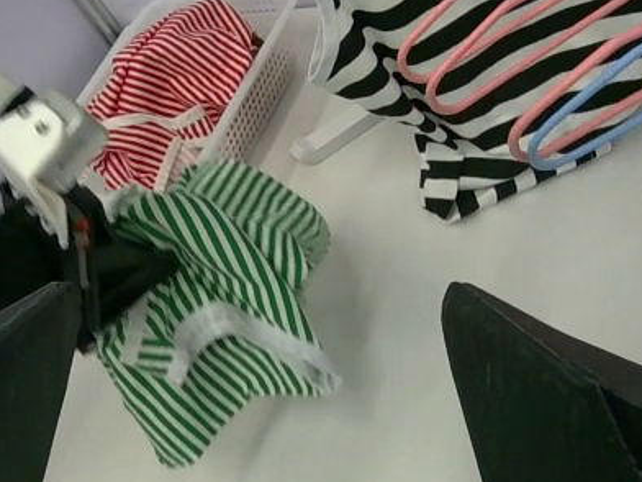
Query: Estimate the distance from the camera to point <487, 371>. Tell me briefly.
Result: Close to 4.9 in.
Query: Straight-line distance, point <251, 309> to point <457, 104>? Tell me briefly.
Result: Around 10.4 in.
Query: Need depth of point <457, 104> from the camera. Answer in a sentence.
Result: It's about 22.2 in away.
